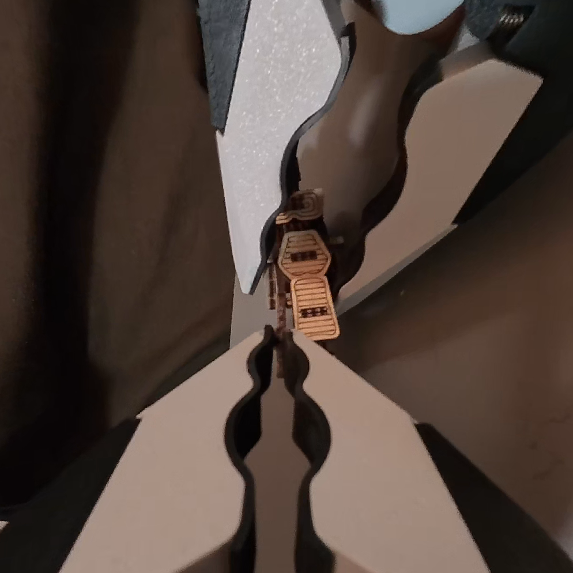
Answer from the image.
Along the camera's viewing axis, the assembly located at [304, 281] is 6.6 inches out.
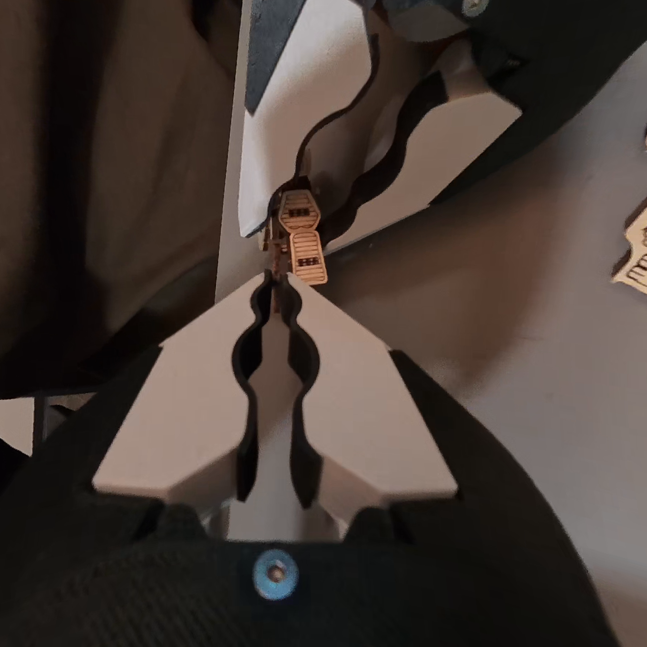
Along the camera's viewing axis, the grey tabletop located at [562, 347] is 5.9 inches out.
